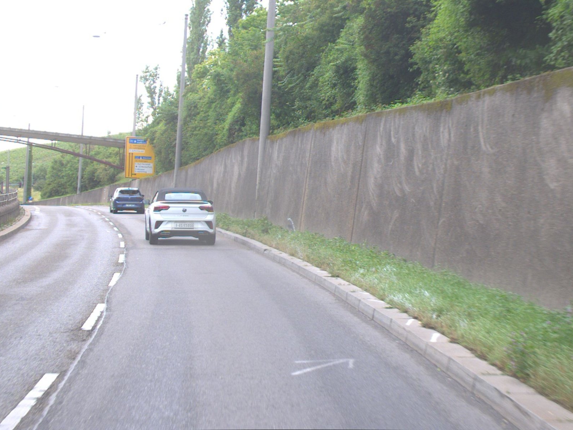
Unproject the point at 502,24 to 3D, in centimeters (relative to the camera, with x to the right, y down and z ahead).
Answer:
(368, -321, 2082)

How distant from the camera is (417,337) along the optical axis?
12093 mm

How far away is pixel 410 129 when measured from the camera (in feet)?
72.8

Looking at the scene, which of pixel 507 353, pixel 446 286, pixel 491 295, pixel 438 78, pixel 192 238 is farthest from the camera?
pixel 192 238

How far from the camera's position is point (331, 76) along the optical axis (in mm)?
39705

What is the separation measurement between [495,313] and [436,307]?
1030 mm

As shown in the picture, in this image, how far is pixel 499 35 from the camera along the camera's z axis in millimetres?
19594

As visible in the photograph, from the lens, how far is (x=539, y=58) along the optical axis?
718 inches

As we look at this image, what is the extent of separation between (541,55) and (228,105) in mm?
50713

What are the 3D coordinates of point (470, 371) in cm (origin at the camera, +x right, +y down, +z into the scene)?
(144, 121, 960)

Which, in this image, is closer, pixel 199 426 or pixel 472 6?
pixel 199 426

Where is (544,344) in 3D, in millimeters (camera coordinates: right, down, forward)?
(2047, 1019, 9714)

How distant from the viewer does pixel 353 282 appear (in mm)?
18368

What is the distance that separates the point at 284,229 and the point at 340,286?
51.2 feet

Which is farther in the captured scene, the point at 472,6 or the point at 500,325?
the point at 472,6

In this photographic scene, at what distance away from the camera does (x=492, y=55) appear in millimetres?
22376

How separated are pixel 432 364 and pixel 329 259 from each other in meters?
11.4

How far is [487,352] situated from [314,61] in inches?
1354

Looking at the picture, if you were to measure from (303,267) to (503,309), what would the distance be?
1131 cm

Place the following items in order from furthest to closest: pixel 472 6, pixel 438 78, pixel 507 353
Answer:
pixel 438 78 → pixel 472 6 → pixel 507 353

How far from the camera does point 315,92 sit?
40.1 meters

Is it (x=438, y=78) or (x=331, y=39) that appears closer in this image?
(x=438, y=78)

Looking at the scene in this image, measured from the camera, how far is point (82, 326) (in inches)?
523
